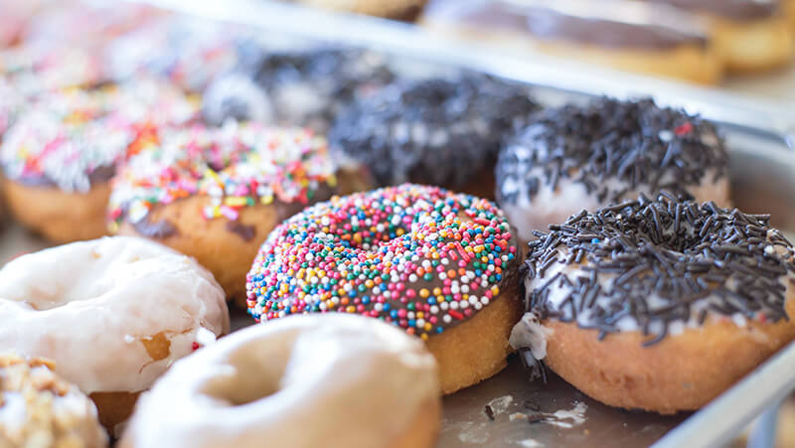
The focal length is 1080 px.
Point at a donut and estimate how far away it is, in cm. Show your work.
Pixel: (400, 271)
Endpoints: (263, 245), (520, 299)
Apparent span = sqrt((520 - 263)^2 + (299 - 245)^2) = 263 px
True span ≈ 8.9 cm
Depth = focal length * true span / apparent span = 1080 * 8.9 / 263 = 36.5 cm
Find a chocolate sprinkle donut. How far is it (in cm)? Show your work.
Pixel: (611, 151)
Endpoints: (498, 161), (722, 145)
Apparent span = sqrt((722 - 498)^2 + (161 - 145)^2) = 225 px
True span ≈ 8.7 cm
Depth = focal length * true span / apparent span = 1080 * 8.7 / 225 = 41.8 cm
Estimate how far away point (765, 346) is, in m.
0.335
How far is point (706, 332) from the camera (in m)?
0.331
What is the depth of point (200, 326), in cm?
36.5
